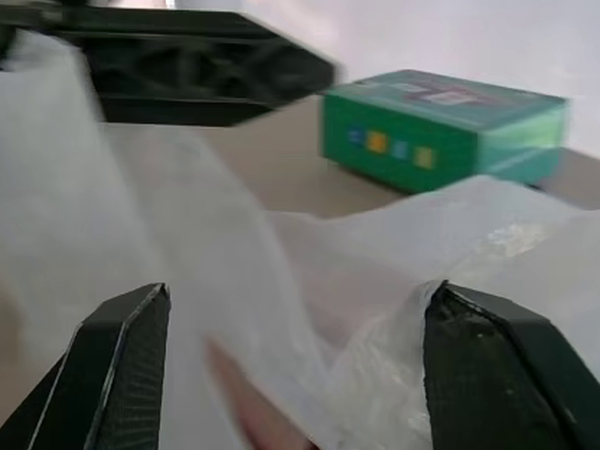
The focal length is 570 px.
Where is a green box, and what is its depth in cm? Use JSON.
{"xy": [440, 127], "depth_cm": 44.9}
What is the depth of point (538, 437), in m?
0.061
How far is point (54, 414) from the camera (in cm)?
6.3
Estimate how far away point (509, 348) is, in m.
0.071
